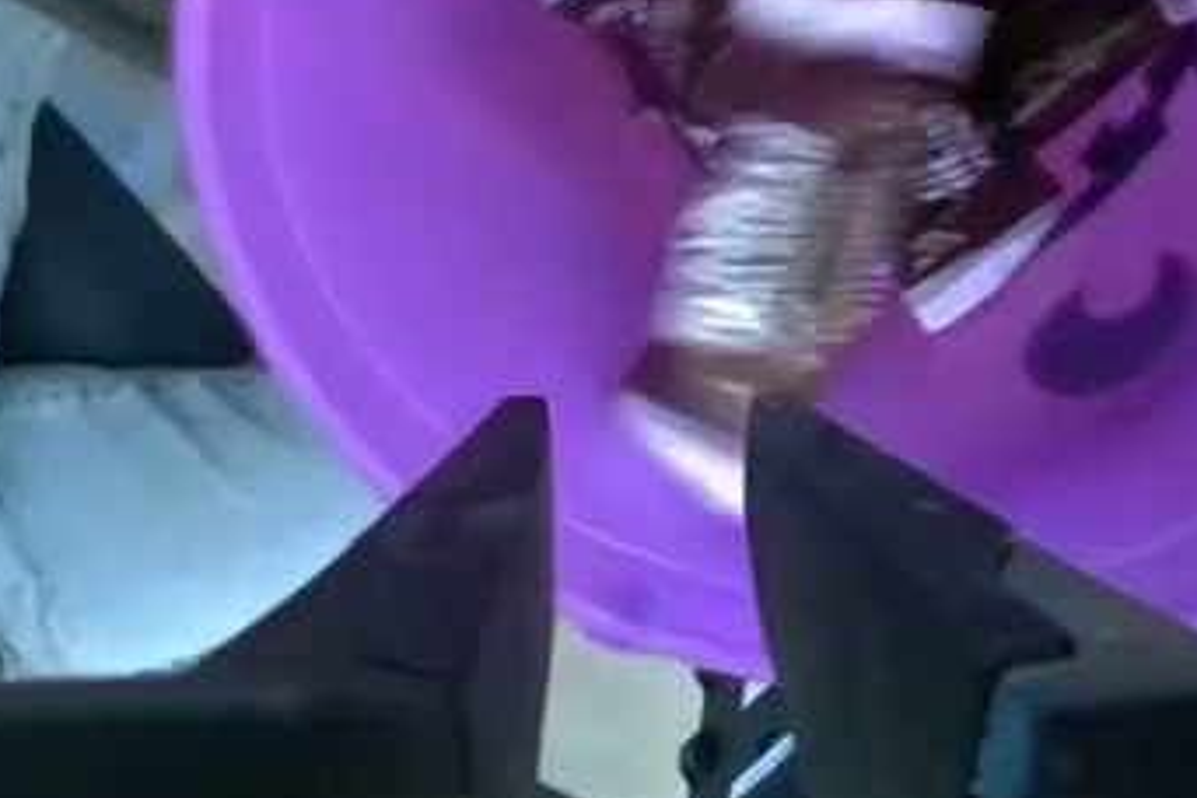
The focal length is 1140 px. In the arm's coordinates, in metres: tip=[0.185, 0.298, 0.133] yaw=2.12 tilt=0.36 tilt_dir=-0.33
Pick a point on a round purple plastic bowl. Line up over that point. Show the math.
Round purple plastic bowl: at (414, 285)
Going straight down, the gripper lands at: (760, 129)
Offset right in the image ≈ -0.044 m
Offset up in the image ≈ -0.019 m
Image right, in the arm's axes = (cos(yaw), sin(yaw)) = (cos(2.12), sin(2.12)) = (-0.522, 0.853)
Image up, in the arm's axes = (-sin(yaw), cos(yaw)) = (-0.853, -0.522)
Move = offset right × image right + offset up × image up = -0.044 × (-0.522, 0.853) + (-0.019) × (-0.853, -0.522) = (0.039, -0.028) m
Goal = tip + move = (0.185, 0.298) + (0.039, -0.028) = (0.224, 0.270) m
Length of the move = √(0.039² + (-0.028)²) = 0.048 m
Lined up before the move (within 0.02 m)? 0.048 ≥ 0.02, so no
